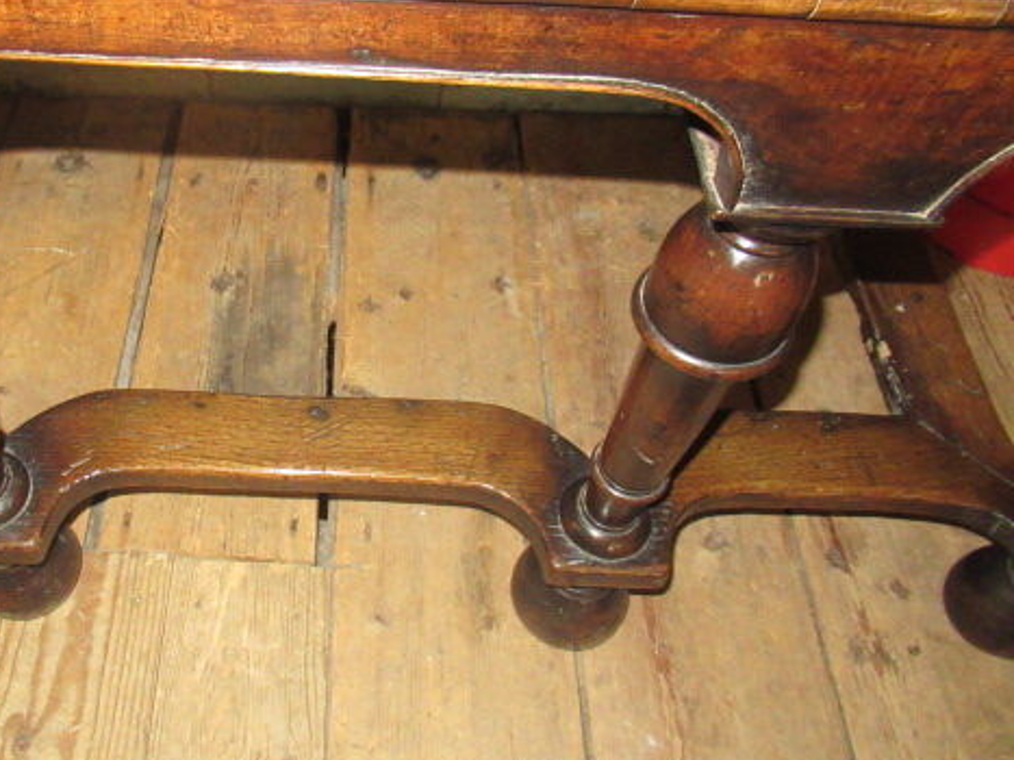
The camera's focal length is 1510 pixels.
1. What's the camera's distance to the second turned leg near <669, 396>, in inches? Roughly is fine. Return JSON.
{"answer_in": 40}
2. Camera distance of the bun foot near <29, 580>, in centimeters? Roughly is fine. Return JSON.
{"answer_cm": 127}
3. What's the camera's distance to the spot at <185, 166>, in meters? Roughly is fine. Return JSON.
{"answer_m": 1.64}
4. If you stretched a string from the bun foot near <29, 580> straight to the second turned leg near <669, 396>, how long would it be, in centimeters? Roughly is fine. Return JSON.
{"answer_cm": 56}
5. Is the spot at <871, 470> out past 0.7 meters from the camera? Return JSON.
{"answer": true}
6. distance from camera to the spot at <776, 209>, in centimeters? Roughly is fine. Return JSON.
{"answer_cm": 88}
